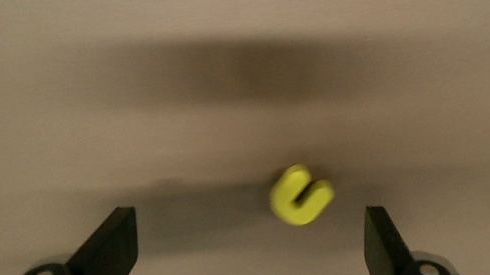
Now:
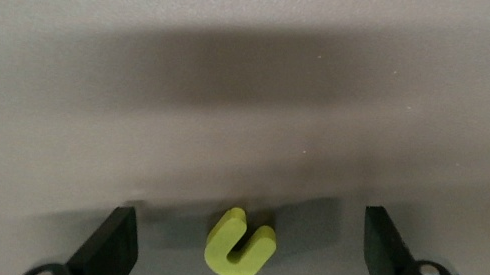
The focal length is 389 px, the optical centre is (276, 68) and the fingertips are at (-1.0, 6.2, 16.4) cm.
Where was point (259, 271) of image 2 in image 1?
[315, 218]
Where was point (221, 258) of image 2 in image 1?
[287, 204]
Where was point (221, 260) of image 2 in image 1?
[287, 206]
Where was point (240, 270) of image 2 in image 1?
[302, 215]
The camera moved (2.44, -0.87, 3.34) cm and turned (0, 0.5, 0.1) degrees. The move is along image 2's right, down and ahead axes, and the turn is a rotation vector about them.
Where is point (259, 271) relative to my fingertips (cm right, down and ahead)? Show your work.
Same point in image 1: (315, 218)
Lens distortion: small
With the camera's turn undone = (315, 218) rotated by (0, -0.5, -0.1) degrees = (312, 218)
Shift in x = 312 - 259 = 53 px
Pixels from centre = 312 - 276 = 36 px
Depth = (focal length * move right - pixels from centre * move ahead) / shift = (389 * 2.44 - 36 * 3.34) / 53 = (949.16 - 120.24) / 53 = 828.92 / 53 = 15.6 cm
Right of the camera = (x - centre x) * depth / focal length = (259 - 276) * 15.6 / 389 = -0.7 cm
Down from the camera = (y - centre y) * depth / focal length = (271 - 68) * 15.6 / 389 = 8.1 cm
From the fingertips = (right, down, depth) - fingertips = (-0.7, 8.1, 15.6) - (-1.0, 6.2, 16.4) = (0.3, 1.9, -0.8) cm
Is that point where the fingertips would close? no
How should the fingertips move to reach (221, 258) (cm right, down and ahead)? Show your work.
Same point in image 1: (287, 204)
Lens distortion: small
With the camera's turn undone = (287, 204) rotated by (0, -0.5, -0.1) degrees = (284, 204)
Shift in x = 284 - 221 = 63 px
Pixels from centre = 284 - 276 = 8 px
Depth = (focal length * move right - pixels from centre * move ahead) / shift = (389 * 2.44 - 8 * 3.34) / 63 = (949.16 - 26.72) / 63 = 922.44 / 63 = 14.6 cm
Right of the camera = (x - centre x) * depth / focal length = (221 - 276) * 14.6 / 389 = -2.1 cm
Down from the camera = (y - centre y) * depth / focal length = (258 - 68) * 14.6 / 389 = 7.1 cm
From the fingertips = (right, down, depth) - fingertips = (-2.1, 7.1, 14.6) - (-1.0, 6.2, 16.4) = (-1.1, 0.9, -1.8) cm
Is that point where the fingertips would close? yes
